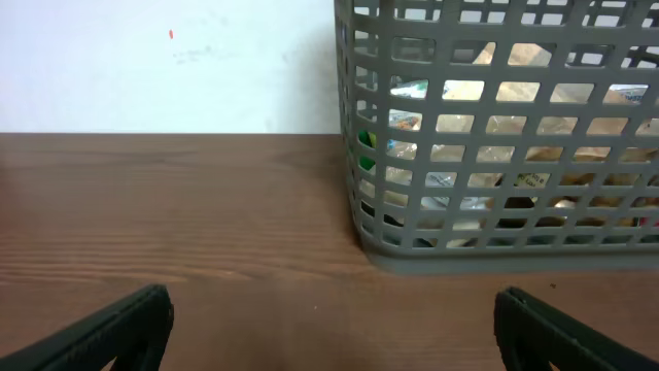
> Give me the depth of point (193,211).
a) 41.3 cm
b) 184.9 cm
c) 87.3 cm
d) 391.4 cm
a
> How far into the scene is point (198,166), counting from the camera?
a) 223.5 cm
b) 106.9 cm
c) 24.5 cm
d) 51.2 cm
d
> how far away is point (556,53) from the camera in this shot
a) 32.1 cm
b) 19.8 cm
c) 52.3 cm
b
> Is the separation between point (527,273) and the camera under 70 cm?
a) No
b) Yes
b
